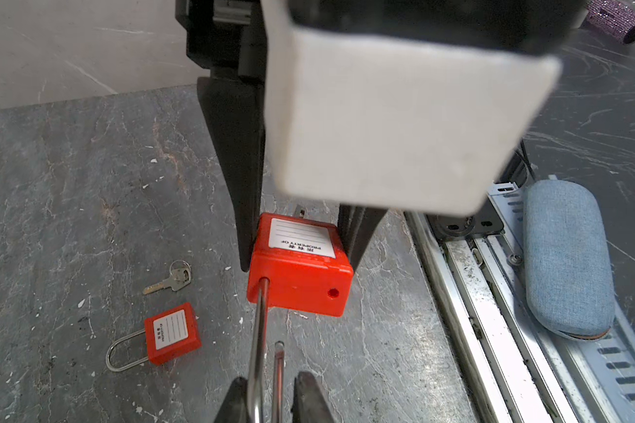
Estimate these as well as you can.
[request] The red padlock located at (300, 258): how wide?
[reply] Approximately 1.5 in
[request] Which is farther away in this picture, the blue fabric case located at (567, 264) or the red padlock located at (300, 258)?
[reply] The blue fabric case
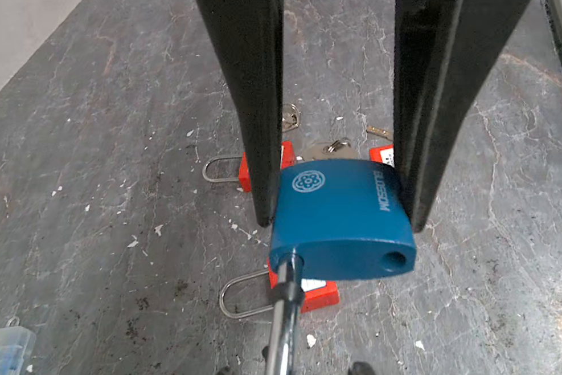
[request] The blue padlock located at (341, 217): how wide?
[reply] Approximately 1.4 in
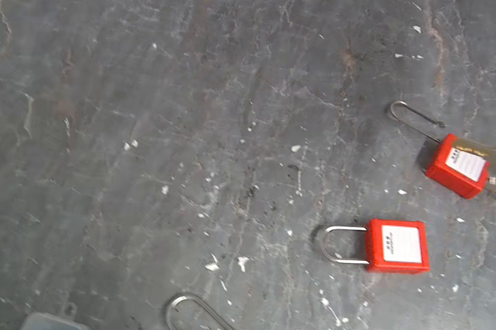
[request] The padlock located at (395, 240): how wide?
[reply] Approximately 1.6 in
